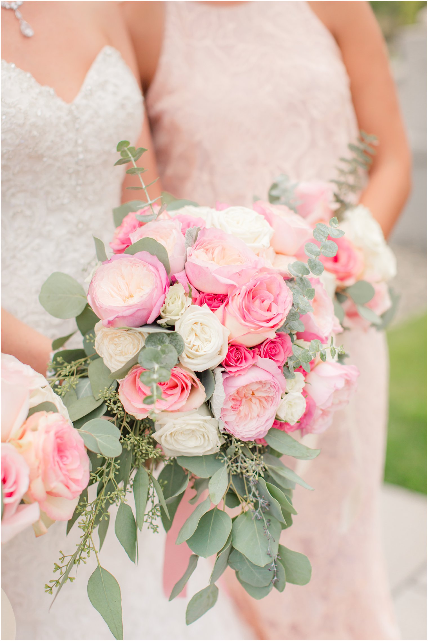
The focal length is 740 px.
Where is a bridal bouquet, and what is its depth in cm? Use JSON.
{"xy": [197, 387], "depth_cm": 65.5}
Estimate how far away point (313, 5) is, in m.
1.181
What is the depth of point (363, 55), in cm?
118.9
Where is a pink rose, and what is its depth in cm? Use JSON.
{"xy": [54, 463], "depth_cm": 56.3}
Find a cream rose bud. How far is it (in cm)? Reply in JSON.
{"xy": [370, 243], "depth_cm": 90.9}
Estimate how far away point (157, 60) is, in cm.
112.3
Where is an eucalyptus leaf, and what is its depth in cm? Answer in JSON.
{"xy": [141, 494], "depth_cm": 66.4}
